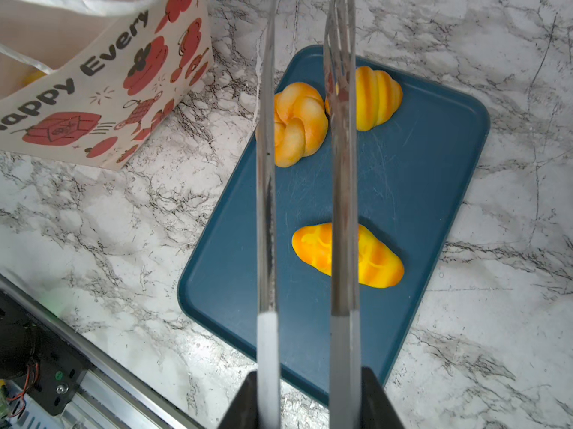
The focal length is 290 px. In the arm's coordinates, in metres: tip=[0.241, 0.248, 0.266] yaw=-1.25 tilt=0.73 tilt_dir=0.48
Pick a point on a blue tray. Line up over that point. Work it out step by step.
Blue tray: pixel (419, 153)
Going straight down, the gripper lands at: (339, 329)
Gap right in the image ~ 0.104 m
Gap up in the image ~ 0.197 m
Image right, in the arm's axes = (cos(yaw), sin(yaw)) = (cos(-1.25), sin(-1.25)) = (0.315, -0.949)
Image up, in the arm's axes = (-sin(yaw), cos(yaw)) = (0.949, 0.315)
Move = gap right * image right + gap up * image up = 0.104 * (0.315, -0.949) + 0.197 * (0.949, 0.315) = (0.220, -0.037) m
Goal = tip + move = (0.241, 0.248) + (0.220, -0.037) = (0.461, 0.211) m
Distance to move = sqrt(0.220**2 + (-0.037)**2) = 0.223 m
Lined up already (within 0.02 m)? 0.223 >= 0.02, so no
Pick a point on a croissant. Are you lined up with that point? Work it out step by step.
Croissant: pixel (379, 95)
Going straight down, the gripper lands at: (339, 329)
Gap right in the image ~ 0.054 m
Gap up in the image ~ 0.250 m
Image right, in the arm's axes = (cos(yaw), sin(yaw)) = (cos(-1.25), sin(-1.25)) = (0.315, -0.949)
Image up, in the arm's axes = (-sin(yaw), cos(yaw)) = (0.949, 0.315)
Move = gap right * image right + gap up * image up = 0.054 * (0.315, -0.949) + 0.250 * (0.949, 0.315) = (0.254, 0.028) m
Goal = tip + move = (0.241, 0.248) + (0.254, 0.028) = (0.495, 0.276) m
Distance to move = sqrt(0.254**2 + 0.028**2) = 0.256 m
Lined up (within 0.02 m)? 0.256 >= 0.02, so no
